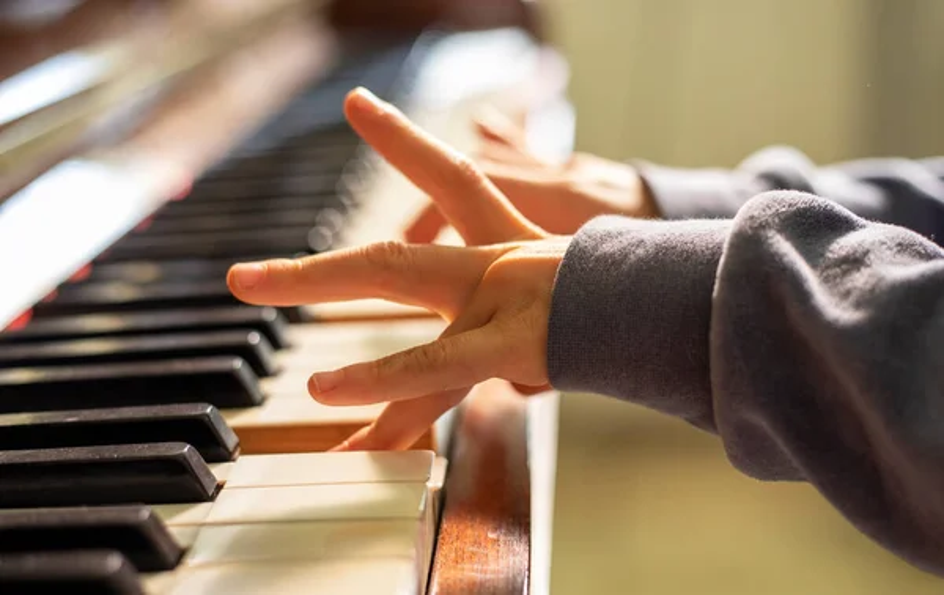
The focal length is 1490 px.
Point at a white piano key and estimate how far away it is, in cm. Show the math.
Pixel: (307, 542)
Opposite edges: (191, 548), (424, 535)
Size in pixels = √((424 − 191)² + (548 − 535)²) = 233 px
True size ≈ 5.0 cm
Depth = focal length × true size / size in pixels = 1490 × 5.0 / 233 = 32.0 cm
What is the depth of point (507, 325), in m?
0.36
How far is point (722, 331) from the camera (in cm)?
33.2
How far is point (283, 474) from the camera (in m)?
0.34
